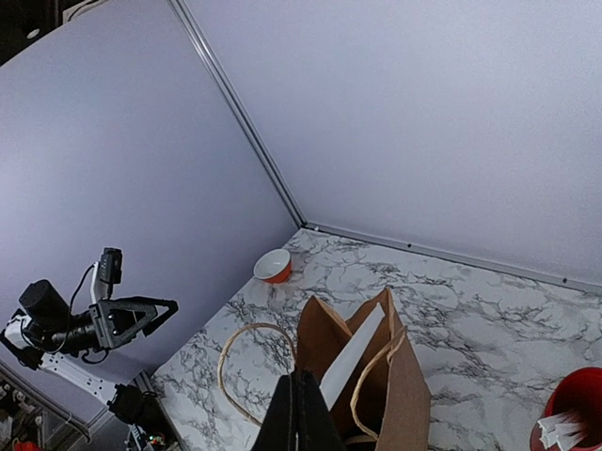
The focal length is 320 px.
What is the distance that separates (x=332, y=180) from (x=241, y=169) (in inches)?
11.76

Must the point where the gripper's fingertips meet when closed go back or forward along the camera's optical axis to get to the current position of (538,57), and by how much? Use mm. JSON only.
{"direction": "forward", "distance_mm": 235}

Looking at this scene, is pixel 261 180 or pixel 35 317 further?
pixel 261 180

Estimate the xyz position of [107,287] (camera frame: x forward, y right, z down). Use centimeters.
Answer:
(42.6, -27.8, 9.6)

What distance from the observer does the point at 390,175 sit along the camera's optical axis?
0.715 meters

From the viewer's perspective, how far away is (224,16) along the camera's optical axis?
71.4 cm

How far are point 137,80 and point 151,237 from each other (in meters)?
0.441

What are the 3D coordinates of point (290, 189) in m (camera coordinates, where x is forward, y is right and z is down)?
(1.079, -0.010, -0.112)

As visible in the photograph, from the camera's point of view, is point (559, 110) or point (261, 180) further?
point (261, 180)

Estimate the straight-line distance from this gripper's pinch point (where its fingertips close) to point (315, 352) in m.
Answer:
0.291

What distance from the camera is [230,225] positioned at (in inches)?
39.56

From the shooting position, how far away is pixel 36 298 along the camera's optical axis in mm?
349

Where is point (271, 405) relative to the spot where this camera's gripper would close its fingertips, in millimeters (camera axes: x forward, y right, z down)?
(-20, -7, -6)

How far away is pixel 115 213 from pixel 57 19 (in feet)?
9.080

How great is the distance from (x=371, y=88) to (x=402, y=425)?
22.47 inches

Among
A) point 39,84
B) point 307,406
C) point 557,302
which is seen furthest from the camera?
point 39,84

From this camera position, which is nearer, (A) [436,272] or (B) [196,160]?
(A) [436,272]

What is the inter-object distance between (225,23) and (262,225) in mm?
640

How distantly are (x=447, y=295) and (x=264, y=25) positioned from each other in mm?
728

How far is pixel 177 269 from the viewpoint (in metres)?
0.909

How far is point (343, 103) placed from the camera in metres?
0.672

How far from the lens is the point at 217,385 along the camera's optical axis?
2.315 ft

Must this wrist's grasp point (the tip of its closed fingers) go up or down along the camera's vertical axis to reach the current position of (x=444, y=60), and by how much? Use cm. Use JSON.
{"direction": "up", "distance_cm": 31.7}

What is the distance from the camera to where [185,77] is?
33.37 inches

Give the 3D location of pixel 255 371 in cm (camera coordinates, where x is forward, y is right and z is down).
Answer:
(69.9, -8.8, 34.6)

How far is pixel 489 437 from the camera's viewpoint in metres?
0.365

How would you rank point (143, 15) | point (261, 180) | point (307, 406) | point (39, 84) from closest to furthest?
1. point (307, 406)
2. point (39, 84)
3. point (143, 15)
4. point (261, 180)
